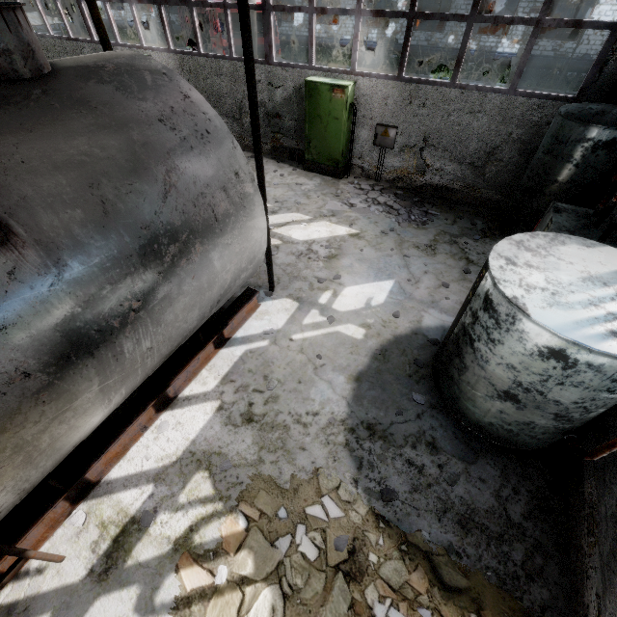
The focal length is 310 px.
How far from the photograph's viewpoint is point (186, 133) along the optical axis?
133 inches

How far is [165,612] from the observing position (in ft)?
10.1

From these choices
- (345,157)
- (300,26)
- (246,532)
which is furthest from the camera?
(300,26)

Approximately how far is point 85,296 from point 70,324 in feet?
0.83

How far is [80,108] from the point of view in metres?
2.83

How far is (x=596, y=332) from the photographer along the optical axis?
2857 millimetres

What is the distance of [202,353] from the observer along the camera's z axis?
5.01 metres

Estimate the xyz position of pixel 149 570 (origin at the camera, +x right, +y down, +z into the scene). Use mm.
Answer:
(-1701, 2807, 3309)

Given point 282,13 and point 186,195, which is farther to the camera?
point 282,13

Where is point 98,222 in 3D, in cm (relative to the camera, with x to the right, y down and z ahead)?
(-181, -75, 267)

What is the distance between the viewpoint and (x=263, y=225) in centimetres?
444

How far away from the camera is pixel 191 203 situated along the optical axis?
3346 millimetres

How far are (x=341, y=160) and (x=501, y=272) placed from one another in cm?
745

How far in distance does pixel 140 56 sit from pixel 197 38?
8436mm

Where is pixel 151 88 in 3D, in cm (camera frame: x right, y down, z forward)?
(-170, -239, 334)

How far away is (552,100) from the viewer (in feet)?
22.4

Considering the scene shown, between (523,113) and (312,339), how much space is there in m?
7.28

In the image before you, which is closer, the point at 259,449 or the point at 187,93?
the point at 187,93

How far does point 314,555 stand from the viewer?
11.0 ft

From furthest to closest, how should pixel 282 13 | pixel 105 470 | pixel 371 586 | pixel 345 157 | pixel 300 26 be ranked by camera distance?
pixel 282 13
pixel 300 26
pixel 345 157
pixel 105 470
pixel 371 586

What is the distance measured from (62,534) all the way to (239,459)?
206 cm

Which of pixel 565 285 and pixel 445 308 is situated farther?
pixel 445 308

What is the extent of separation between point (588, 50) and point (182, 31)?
27478 mm
